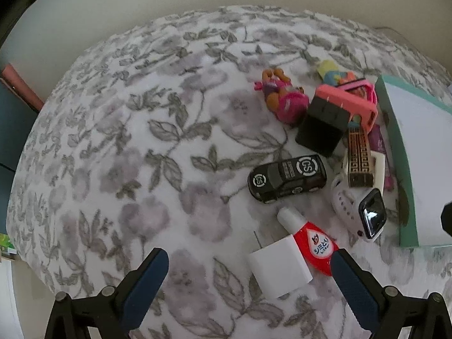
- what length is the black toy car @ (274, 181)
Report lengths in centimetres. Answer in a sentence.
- It's 7.1 cm long.
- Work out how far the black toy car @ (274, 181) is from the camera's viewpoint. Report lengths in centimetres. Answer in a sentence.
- The camera is 16.9 cm from the black toy car @ (274, 181).
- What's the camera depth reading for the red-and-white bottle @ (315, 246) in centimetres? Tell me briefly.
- Roughly 15.2 cm.
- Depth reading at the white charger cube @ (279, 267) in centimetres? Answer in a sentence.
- It's 14.4 cm away.
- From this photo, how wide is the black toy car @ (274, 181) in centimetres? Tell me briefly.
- About 3.2 cm, judging by the image.
